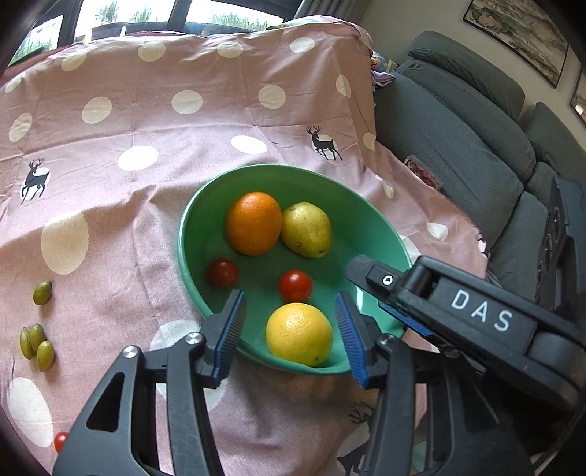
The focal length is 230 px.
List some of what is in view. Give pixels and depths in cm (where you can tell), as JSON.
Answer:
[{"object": "grey sofa", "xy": [476, 146], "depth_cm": 49.1}, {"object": "pear", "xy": [306, 230], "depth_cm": 22.8}, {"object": "cherry tomato", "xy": [60, 440]}, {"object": "green bowl", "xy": [370, 227], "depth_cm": 23.9}, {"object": "yellow citrus", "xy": [299, 333], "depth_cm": 14.5}]

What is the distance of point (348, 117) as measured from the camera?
1.603ft

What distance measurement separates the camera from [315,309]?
16.4 cm

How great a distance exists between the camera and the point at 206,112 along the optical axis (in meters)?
0.38

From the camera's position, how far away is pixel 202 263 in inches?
7.30

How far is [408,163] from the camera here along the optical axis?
1.720 feet

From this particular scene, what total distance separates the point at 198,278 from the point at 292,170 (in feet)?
0.47

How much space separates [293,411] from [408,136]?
697 mm

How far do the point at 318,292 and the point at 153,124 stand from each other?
0.40 m

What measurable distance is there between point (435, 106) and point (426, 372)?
32.88 inches

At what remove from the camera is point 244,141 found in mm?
379

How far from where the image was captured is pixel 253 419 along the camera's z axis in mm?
108

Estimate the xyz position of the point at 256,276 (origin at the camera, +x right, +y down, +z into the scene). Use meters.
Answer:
(-0.037, 0.037, 0.217)

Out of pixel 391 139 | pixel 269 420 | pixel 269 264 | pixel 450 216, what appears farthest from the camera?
pixel 391 139

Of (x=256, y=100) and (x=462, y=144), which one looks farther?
(x=462, y=144)

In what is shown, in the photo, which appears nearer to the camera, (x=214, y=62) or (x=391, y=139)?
(x=214, y=62)

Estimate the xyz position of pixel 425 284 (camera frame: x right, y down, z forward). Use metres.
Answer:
(0.042, 0.014, 0.061)

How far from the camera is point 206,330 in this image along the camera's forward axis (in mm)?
82
